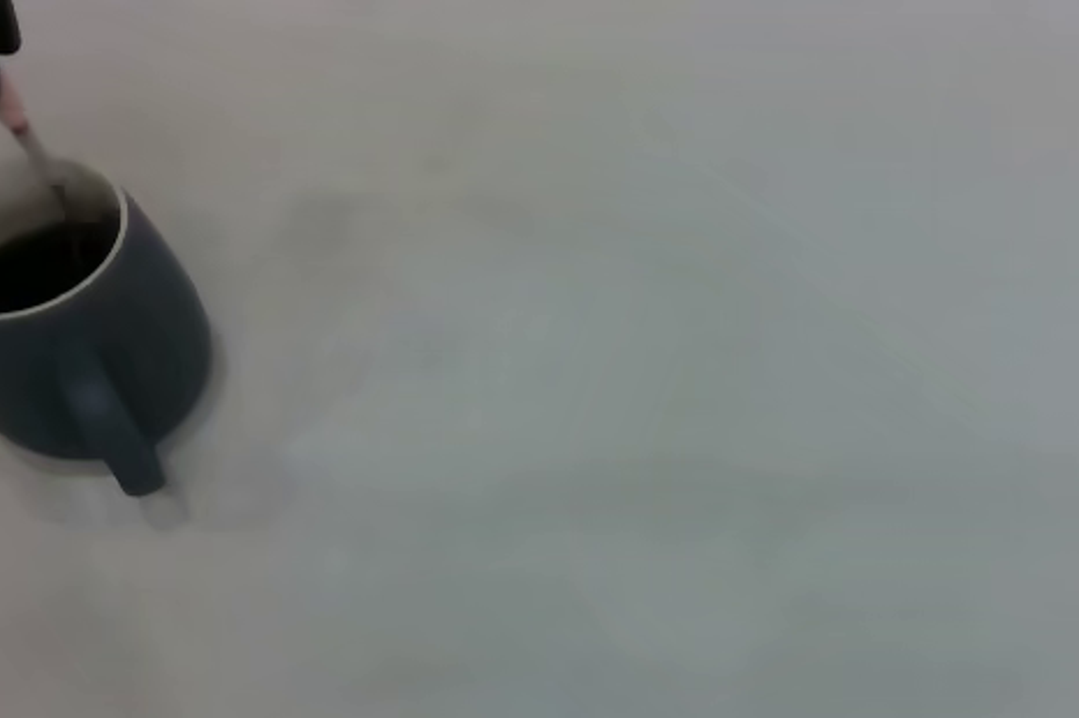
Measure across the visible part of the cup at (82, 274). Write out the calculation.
Actual size ≈ 10.7 cm
Endpoints: (82, 167), (82, 459)
Apparent size = 459 − 167 = 292 px
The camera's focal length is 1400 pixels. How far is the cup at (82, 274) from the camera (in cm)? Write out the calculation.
Depth = focal length × actual size ÷ apparent size = 1400 × 10.7 ÷ 292 = 51.3 cm
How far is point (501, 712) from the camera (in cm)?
50.1
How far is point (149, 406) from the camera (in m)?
0.538
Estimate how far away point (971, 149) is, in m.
0.637
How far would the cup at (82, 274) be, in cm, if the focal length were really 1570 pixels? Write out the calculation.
Depth = focal length × actual size ÷ apparent size = 1570 × 10.7 ÷ 292 = 57.5 cm
